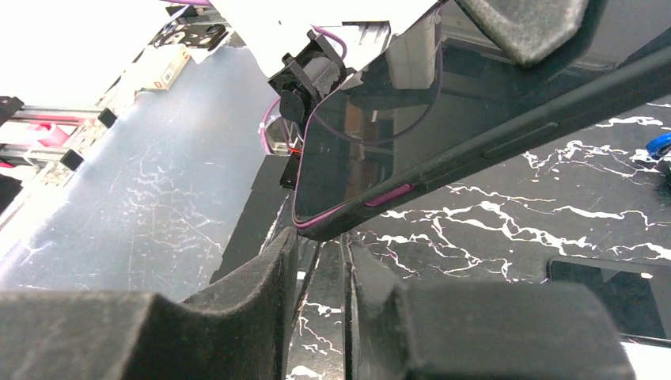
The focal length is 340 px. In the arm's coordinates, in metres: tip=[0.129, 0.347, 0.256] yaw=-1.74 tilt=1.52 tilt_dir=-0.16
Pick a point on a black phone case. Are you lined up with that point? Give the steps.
Black phone case: at (634, 85)
Going straight down, the gripper lands at: (318, 234)
Gap right in the picture ~ 0.083 m
Gap up in the picture ~ -0.019 m (measured parallel to the ground, though from here the point appears above the landing spot)
Picture right, in the arm's axes = (cos(yaw), sin(yaw)) = (cos(-1.74), sin(-1.74)) = (-0.168, -0.986)
Picture up, in the arm's axes = (-sin(yaw), cos(yaw)) = (0.986, -0.168)
Move = gap right * picture right + gap up * picture up = 0.083 * (-0.168, -0.986) + (-0.019) * (0.986, -0.168) = (-0.033, -0.079) m
Goal = tip + move = (0.129, 0.347) + (-0.033, -0.079) = (0.096, 0.268) m
Length of the move = sqrt((-0.033)**2 + (-0.079)**2) = 0.086 m
Lined up (within 0.02 m)? 0.086 >= 0.02, so no
